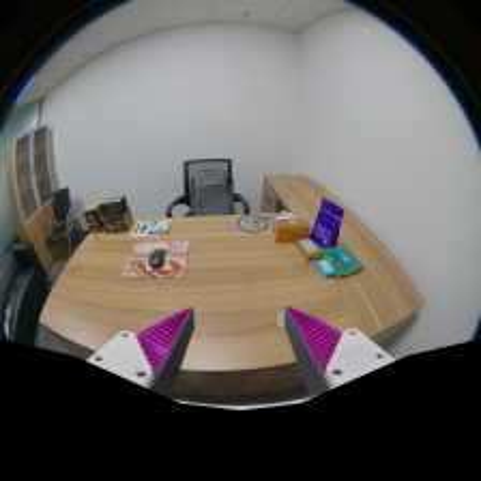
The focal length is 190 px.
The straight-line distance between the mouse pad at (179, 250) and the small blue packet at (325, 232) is 604 millimetres.
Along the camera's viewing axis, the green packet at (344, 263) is 637 millimetres out.
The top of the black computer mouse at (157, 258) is 37 millimetres above the table.
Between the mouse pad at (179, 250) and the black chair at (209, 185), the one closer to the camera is the mouse pad.
